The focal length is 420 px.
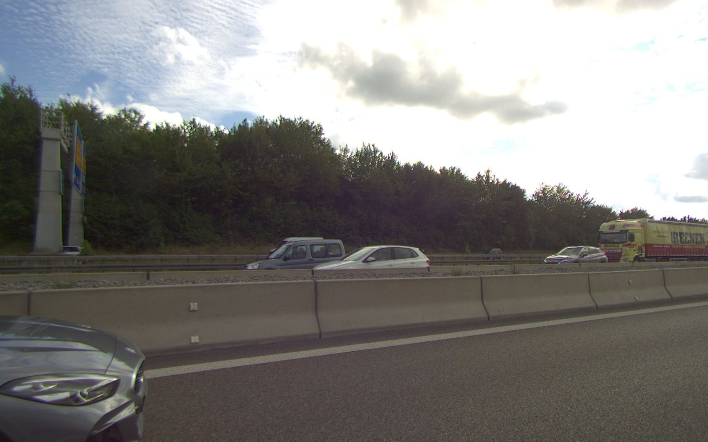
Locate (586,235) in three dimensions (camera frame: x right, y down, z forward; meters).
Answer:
(43.83, 2.68, 77.78)

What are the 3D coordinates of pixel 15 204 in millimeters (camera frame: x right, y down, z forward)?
(-29580, -1319, 38210)

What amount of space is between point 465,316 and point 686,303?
6258 mm

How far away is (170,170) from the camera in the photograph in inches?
1771

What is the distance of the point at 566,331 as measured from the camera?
668 cm

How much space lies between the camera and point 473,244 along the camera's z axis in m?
63.7

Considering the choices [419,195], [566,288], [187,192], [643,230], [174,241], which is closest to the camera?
[566,288]

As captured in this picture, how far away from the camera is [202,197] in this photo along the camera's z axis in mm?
48988

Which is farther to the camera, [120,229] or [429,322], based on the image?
[120,229]

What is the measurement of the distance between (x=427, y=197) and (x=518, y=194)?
21.0 meters

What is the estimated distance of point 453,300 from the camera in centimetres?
779

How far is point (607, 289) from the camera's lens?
33.3 ft

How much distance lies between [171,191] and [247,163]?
8.84 meters

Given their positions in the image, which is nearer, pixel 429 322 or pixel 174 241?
pixel 429 322

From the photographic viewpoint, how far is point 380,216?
186 feet

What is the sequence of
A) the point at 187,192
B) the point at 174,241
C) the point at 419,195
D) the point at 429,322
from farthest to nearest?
the point at 419,195 > the point at 187,192 > the point at 174,241 > the point at 429,322

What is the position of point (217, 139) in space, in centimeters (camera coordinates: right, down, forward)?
(-1716, -980, 5436)

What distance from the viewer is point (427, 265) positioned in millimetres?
11844

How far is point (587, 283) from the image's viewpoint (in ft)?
32.3

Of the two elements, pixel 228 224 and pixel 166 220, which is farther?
pixel 228 224

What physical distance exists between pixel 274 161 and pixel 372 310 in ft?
167

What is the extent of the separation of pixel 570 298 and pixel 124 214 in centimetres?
4278

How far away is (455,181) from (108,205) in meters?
44.6
